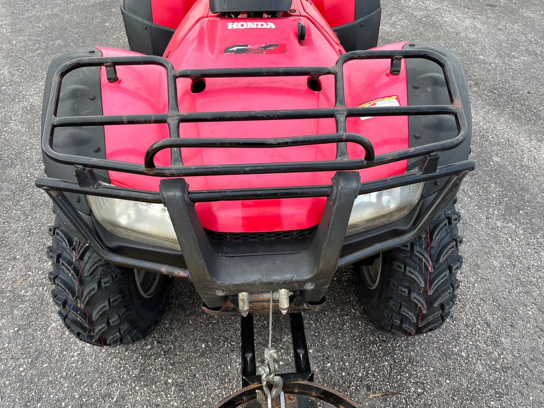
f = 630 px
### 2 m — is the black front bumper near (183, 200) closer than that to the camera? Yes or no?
Yes.

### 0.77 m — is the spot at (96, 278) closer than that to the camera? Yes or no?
No.

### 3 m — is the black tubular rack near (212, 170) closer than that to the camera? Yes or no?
Yes.

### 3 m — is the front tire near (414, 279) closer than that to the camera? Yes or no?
Yes.

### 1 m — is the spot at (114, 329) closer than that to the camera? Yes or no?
No.

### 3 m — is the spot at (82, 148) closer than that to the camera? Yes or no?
Yes.

